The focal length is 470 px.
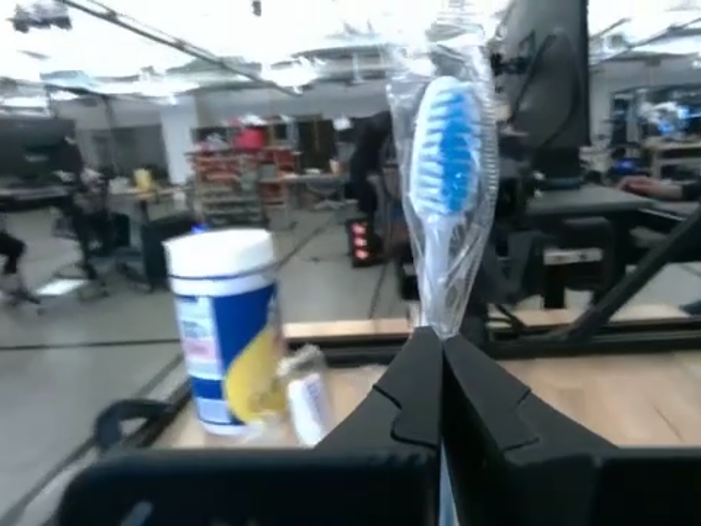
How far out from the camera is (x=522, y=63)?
1.218 m

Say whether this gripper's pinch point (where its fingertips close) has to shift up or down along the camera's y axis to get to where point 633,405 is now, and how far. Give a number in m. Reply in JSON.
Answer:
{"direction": "down", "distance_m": 0.137}

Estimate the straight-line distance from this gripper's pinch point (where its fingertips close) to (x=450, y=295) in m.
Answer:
0.039

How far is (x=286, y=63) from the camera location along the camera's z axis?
4646 mm

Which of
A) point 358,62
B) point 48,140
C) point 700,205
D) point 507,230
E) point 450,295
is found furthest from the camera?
point 358,62

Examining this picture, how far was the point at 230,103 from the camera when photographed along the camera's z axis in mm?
4734

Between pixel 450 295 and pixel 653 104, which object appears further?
pixel 653 104

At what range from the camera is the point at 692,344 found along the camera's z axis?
0.592m

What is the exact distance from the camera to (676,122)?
13.429 ft

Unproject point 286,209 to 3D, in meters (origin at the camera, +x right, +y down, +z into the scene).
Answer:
(-0.641, -0.548, 4.955)

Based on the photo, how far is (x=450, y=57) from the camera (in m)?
0.151

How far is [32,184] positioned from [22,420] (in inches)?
77.86

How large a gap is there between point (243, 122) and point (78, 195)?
167.6 cm

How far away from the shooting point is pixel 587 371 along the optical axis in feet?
1.866

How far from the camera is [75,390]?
8.338ft

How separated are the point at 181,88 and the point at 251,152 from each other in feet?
2.843

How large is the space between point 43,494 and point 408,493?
2201 millimetres

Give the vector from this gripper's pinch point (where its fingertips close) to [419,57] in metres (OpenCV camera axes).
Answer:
(0.003, -0.087, 0.046)

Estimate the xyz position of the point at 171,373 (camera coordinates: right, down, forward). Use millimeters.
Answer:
(-942, 585, 2591)

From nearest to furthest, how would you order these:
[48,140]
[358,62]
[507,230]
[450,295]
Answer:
1. [450,295]
2. [507,230]
3. [48,140]
4. [358,62]

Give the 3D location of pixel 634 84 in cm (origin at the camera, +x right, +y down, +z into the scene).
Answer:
(259.7, -164.1, 408.6)

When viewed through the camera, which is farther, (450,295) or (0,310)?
(0,310)

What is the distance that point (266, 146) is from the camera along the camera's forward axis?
482.4 cm

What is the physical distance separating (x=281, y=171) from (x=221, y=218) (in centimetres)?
78.2

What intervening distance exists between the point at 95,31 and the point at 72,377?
3.357 meters

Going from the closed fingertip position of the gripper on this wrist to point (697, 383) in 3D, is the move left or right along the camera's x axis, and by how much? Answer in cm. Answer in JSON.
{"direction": "right", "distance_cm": 38.6}
